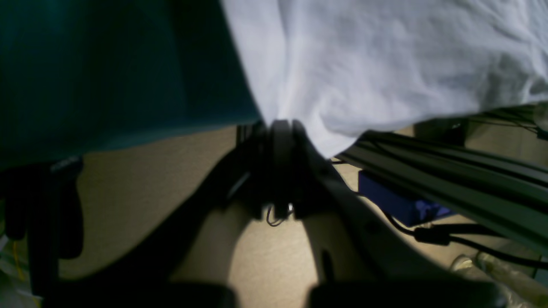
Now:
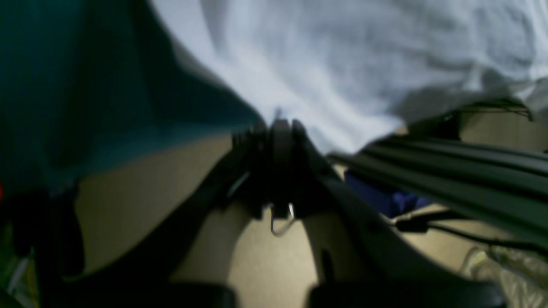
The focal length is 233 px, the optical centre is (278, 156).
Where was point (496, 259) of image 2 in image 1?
[481, 268]
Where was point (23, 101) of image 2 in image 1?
[31, 56]
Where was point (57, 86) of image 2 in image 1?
[75, 42]
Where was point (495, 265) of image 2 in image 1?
[481, 273]
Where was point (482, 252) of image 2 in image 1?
[469, 260]
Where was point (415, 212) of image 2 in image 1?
[436, 222]
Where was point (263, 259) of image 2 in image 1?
[255, 249]
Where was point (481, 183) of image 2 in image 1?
[524, 201]
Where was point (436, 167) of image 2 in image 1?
[472, 178]
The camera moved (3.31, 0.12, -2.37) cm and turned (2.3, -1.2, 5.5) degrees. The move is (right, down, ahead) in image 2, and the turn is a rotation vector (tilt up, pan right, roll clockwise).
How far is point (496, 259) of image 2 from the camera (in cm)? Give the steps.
In image 1: (481, 268)
Lens distortion: small
Without the rotation = (481, 268) rotated by (-2.3, 1.2, -5.5) degrees = (504, 261)
Shift in x = 504 − 496 = 8 px, too small to triangulate
Depth ≈ 137.1 cm
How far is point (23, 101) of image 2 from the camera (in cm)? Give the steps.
In image 1: (31, 56)
Lens distortion: too large to triangulate
Depth ≈ 13.7 cm
